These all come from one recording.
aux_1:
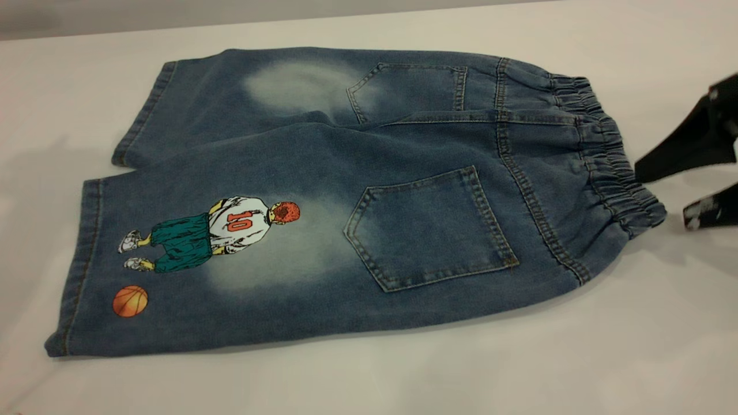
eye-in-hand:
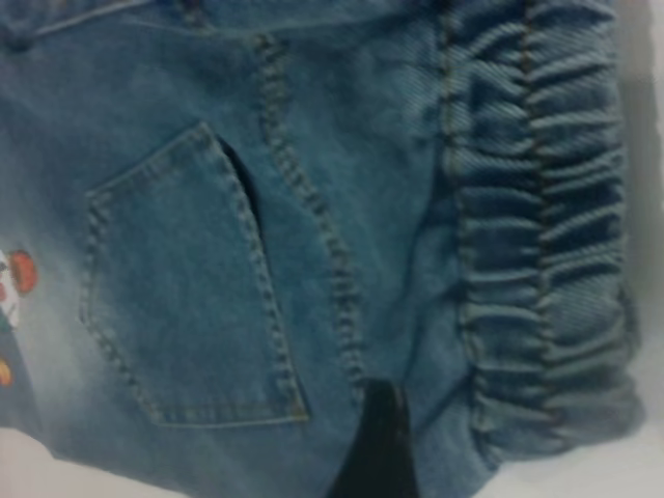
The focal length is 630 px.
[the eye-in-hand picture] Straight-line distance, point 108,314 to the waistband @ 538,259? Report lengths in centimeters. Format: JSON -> {"answer_cm": 22.0}
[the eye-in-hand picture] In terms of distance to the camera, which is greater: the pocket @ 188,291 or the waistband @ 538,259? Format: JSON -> {"answer": "pocket"}
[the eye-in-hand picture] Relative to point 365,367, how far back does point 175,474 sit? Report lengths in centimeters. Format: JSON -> {"answer_cm": 10.4}
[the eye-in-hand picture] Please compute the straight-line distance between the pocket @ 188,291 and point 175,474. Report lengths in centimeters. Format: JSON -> {"answer_cm": 9.9}
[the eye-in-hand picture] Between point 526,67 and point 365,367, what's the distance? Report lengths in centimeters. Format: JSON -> {"answer_cm": 10.1}
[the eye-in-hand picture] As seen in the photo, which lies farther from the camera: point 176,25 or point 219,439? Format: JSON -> {"answer": "point 219,439"}
